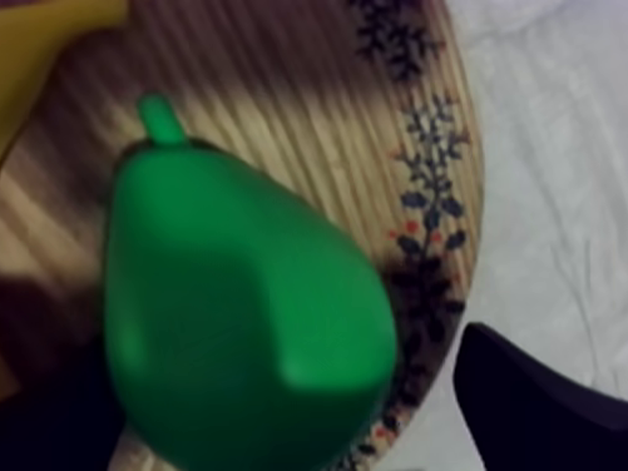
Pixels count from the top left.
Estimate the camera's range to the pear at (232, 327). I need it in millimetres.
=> It's 89 mm away.
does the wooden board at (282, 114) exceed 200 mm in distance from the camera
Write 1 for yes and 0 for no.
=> 0
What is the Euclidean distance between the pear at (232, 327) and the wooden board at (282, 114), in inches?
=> Somewhere around 2.6 in.
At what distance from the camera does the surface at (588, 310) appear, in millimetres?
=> About 200 mm.
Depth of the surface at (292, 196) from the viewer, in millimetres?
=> 108 mm, roughly.
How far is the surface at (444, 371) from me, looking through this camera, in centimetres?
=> Roughly 18.3 cm.
